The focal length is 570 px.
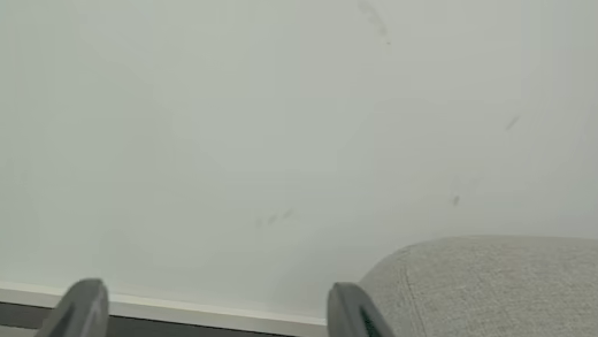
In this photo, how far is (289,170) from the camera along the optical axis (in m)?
0.62

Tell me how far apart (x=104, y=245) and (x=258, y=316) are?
0.687ft

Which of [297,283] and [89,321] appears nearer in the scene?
[89,321]

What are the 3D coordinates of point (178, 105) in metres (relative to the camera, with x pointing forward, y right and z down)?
(0.582, -0.125, -0.065)

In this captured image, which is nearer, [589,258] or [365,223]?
[589,258]

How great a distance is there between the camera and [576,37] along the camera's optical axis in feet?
1.90

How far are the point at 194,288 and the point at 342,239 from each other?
0.19 metres

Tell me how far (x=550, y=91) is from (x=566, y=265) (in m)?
0.30

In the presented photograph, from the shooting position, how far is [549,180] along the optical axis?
0.64m

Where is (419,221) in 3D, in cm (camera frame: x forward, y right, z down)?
(65.0, 13.2, 6.0)

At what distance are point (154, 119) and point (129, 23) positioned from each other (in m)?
0.10

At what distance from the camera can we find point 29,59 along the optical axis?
0.55 meters

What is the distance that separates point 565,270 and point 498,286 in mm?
44

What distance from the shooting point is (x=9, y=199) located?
0.61 meters

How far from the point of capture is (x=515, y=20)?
0.57 m

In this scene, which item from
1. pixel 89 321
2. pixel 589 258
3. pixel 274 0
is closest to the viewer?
pixel 89 321

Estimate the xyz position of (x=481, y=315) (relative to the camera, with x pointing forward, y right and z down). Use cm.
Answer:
(30.5, 9.7, 7.9)

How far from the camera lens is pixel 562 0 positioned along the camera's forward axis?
566 mm

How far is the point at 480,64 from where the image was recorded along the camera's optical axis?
58.5 cm

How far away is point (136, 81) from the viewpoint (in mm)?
569

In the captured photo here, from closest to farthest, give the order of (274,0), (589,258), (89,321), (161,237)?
(89,321) < (589,258) < (274,0) < (161,237)

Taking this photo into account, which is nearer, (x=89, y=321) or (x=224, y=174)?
(x=89, y=321)

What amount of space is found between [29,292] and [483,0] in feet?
1.94
